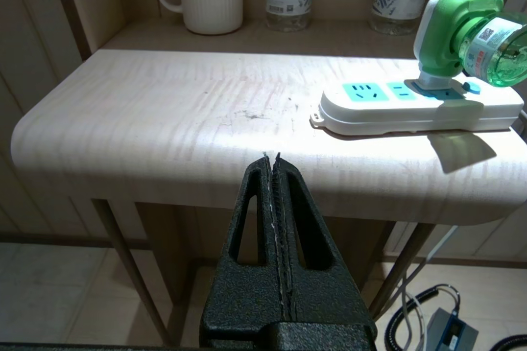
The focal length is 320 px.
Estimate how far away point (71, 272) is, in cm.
106.6
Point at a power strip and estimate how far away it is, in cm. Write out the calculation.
Position in the image: (376, 106)
Endpoints: (318, 108), (522, 100)
Span in pixels = √((522 − 318)² + (108 − 100)²) = 204 px
Physical span ≈ 16.6 cm
Depth = focal length × physical span ÷ span in pixels = 320 × 16.6 ÷ 204 = 26.0 cm
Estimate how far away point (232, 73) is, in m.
0.38
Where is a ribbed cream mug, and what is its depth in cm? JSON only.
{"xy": [213, 16], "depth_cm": 45.3}
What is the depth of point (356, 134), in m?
0.28
